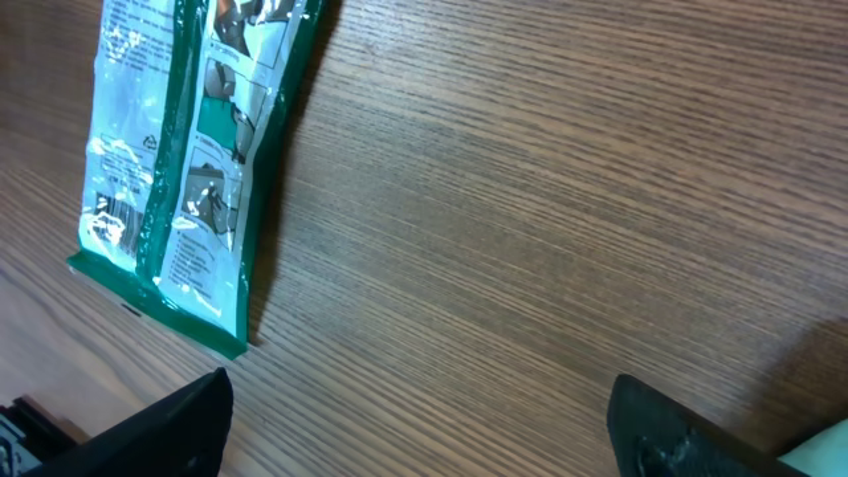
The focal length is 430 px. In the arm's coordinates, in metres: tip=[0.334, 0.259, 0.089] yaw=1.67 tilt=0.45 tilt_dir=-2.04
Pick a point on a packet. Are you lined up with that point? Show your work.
Packet: pixel (202, 58)
Going straight down, the gripper lands at: (507, 277)
Error right in the image ≈ -0.155 m
Error up in the image ≈ 0.100 m
Image right, in the arm's axes = (cos(yaw), sin(yaw)) = (cos(1.67), sin(1.67)) = (-0.099, 0.995)
Image up, in the arm's axes = (-sin(yaw), cos(yaw)) = (-0.995, -0.099)
Move = error right × image right + error up × image up = -0.155 × (-0.099, 0.995) + 0.100 × (-0.995, -0.099) = (-0.084, -0.164) m
Goal = tip + move = (0.334, 0.259) + (-0.084, -0.164) = (0.250, 0.095) m
Length of the move = √((-0.084)² + (-0.164)²) = 0.184 m
Lined up (within 0.02 m)? 0.184 ≥ 0.02, so no
